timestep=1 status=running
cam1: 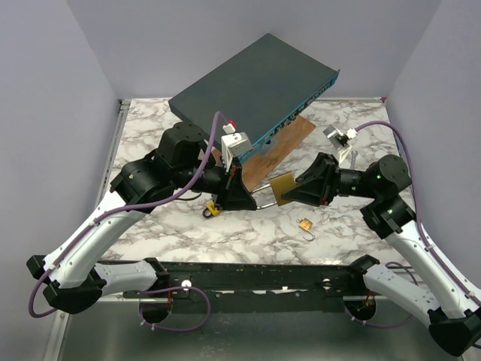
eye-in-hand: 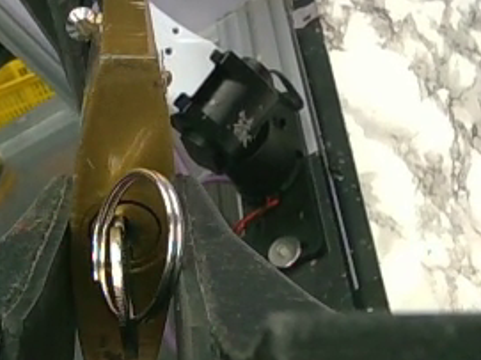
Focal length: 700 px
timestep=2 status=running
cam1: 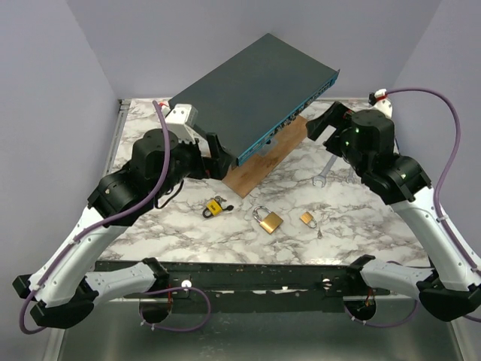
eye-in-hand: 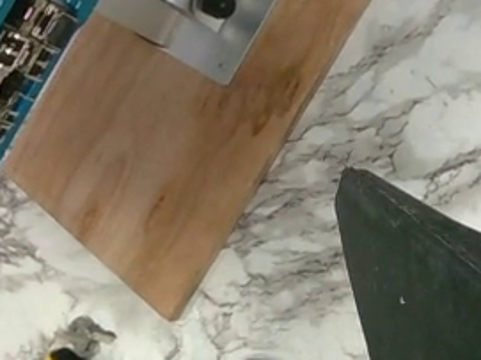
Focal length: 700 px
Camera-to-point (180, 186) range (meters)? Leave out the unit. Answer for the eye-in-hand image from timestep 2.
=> 0.540
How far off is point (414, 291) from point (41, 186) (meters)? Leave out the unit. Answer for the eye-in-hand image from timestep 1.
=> 0.516
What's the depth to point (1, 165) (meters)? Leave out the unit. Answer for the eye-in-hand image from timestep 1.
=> 0.906
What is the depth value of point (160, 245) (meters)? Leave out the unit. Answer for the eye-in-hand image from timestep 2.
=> 0.541
